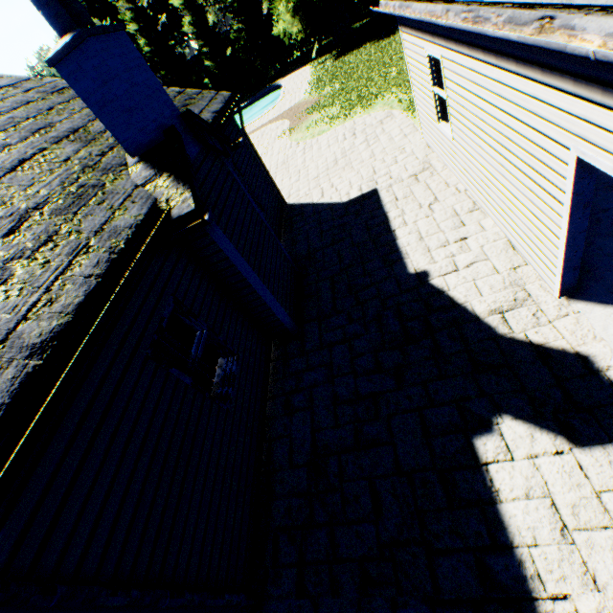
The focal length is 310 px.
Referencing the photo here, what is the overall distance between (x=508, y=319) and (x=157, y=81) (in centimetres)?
622

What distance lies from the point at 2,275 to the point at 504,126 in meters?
6.03

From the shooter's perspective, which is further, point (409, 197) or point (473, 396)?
point (409, 197)

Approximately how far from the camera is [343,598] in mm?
3354

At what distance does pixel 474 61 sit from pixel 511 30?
180 centimetres

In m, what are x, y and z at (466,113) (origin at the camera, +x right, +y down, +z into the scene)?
(2.77, -3.33, 5.29)

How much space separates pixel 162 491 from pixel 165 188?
3.66 meters

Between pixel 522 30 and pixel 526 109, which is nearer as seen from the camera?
pixel 522 30

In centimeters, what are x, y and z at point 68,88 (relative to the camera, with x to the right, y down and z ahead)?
(-479, -439, 617)

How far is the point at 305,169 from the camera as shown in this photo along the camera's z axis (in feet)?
39.6

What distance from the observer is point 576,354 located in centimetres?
383

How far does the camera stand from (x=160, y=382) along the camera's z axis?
356cm

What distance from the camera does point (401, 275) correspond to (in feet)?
19.8

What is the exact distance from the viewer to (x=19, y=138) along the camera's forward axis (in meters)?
4.45

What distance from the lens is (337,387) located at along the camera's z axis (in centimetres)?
508

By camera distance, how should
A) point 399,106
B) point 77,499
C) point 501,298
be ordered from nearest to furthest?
point 77,499 < point 501,298 < point 399,106

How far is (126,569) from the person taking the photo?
8.61ft

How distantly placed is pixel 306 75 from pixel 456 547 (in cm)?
3145

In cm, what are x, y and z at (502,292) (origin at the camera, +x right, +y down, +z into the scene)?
(309, -22, 483)

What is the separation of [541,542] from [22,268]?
5.59 meters

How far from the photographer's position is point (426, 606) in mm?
3029

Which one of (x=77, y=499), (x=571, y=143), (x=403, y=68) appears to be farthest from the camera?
(x=403, y=68)

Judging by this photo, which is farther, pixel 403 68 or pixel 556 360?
pixel 403 68
